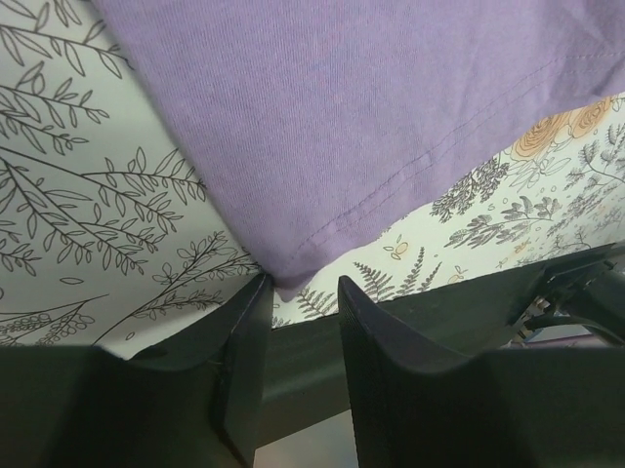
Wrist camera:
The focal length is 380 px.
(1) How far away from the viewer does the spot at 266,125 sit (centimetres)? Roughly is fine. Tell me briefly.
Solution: The spot at 266,125 appears at a camera distance of 11cm.
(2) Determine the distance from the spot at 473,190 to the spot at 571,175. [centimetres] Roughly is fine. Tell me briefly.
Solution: distance from the spot at 473,190 to the spot at 571,175 is roughly 9cm
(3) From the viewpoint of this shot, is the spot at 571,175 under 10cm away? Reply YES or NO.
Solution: NO
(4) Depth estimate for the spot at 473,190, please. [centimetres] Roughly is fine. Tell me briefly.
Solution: Looking through the camera, the spot at 473,190 is about 19cm away.
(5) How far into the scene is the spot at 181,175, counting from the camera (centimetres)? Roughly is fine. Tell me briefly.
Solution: The depth of the spot at 181,175 is 10cm.
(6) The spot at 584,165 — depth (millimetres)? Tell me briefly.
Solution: The spot at 584,165 lies at roughly 230mm from the camera.
